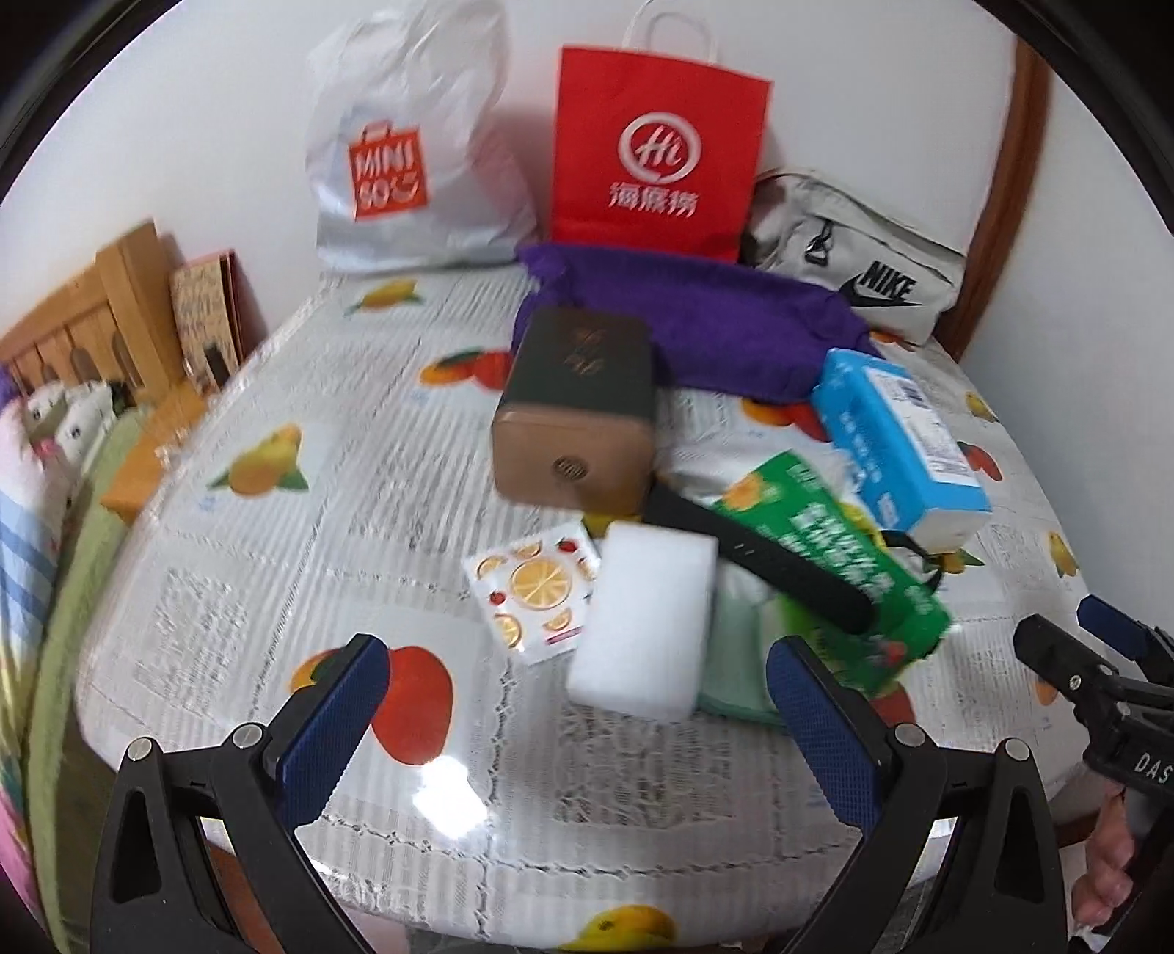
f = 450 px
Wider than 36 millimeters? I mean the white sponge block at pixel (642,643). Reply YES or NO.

YES

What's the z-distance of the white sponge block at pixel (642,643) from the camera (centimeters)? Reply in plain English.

The white sponge block at pixel (642,643) has a depth from the camera of 17 centimeters.

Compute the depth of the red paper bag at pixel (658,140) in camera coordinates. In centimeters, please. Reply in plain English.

Looking through the camera, the red paper bag at pixel (658,140) is about 36 centimeters away.

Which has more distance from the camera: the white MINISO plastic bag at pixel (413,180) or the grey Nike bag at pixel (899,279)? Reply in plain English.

As for the grey Nike bag at pixel (899,279) and the white MINISO plastic bag at pixel (413,180), the farther away is the grey Nike bag.

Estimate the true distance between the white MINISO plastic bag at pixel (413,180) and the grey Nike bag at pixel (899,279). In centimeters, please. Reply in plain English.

The white MINISO plastic bag at pixel (413,180) and the grey Nike bag at pixel (899,279) are 58 centimeters apart.

